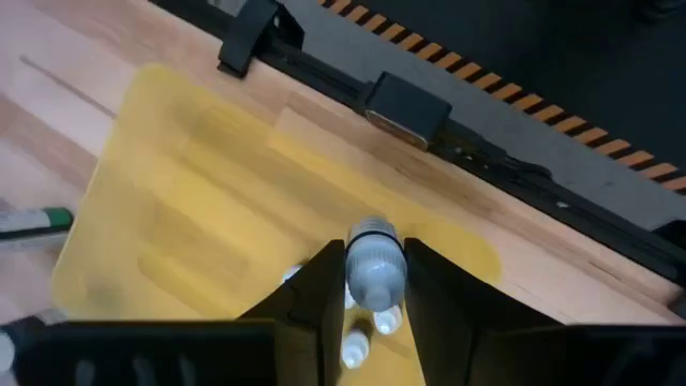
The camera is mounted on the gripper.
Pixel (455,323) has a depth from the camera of 0.067 m.
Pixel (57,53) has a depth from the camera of 0.311 m.
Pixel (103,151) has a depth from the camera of 0.306 m.
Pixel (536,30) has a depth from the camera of 0.228 m.
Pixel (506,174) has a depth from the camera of 0.237 m.
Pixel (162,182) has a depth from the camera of 0.294 m.
